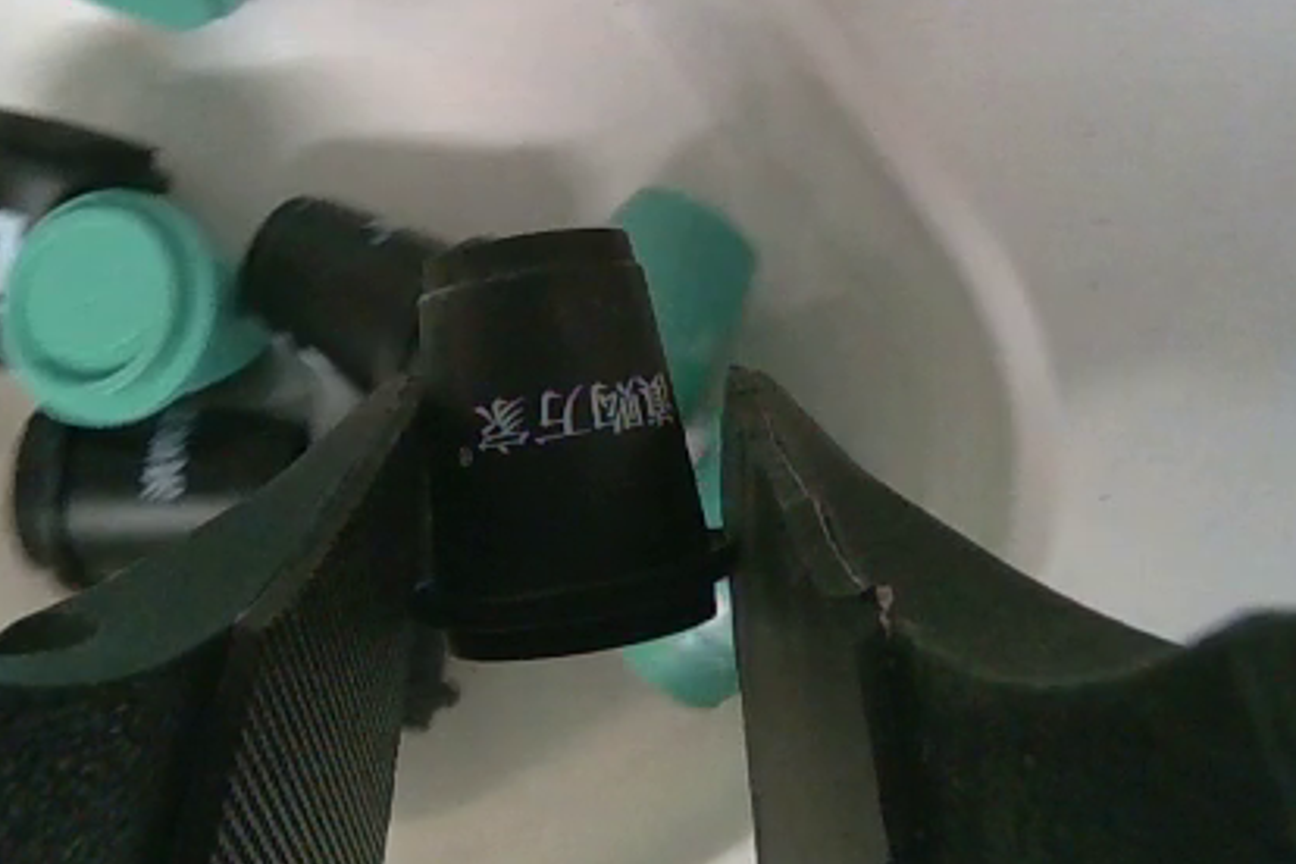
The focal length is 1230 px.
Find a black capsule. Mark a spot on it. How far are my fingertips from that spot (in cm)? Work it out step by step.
Where the fingertips would meet: pixel (534, 413), depth ≈ 14.9 cm
Black capsule: pixel (555, 433), depth ≈ 12.7 cm
Forward = object depth - fingertip depth = 12.7 - 14.9 = -2.2 cm
Right of the fingertips ≈ 0.3 cm
Down from the fingertips ≈ -0.1 cm
Total distance = sqrt(forward^2 + right^2 + down^2) = sqrt((-2.2)^2 + 0.3^2 + (-0.1)^2) = 2.2 cm
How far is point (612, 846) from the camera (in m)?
0.21
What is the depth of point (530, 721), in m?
0.21
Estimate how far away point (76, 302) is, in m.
0.19
